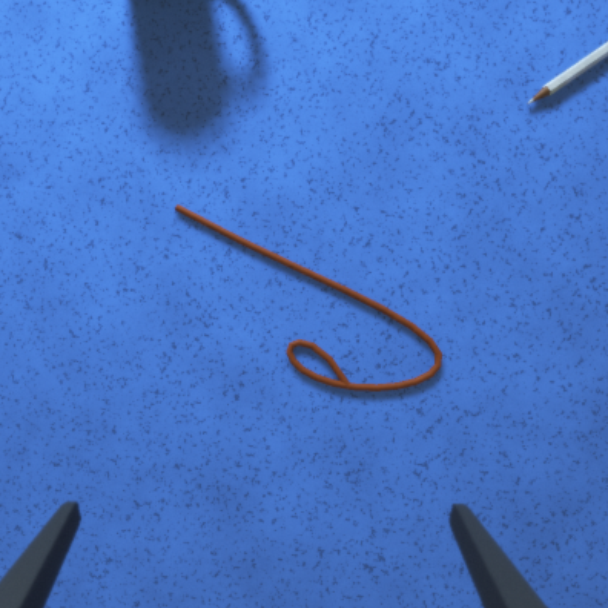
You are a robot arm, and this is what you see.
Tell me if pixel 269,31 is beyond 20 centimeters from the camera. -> yes
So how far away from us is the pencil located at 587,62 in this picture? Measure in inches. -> 14.6
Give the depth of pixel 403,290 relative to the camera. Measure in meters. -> 0.358
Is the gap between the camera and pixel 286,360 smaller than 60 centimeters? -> yes
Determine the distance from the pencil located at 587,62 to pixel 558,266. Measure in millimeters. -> 155
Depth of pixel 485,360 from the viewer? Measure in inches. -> 14.0
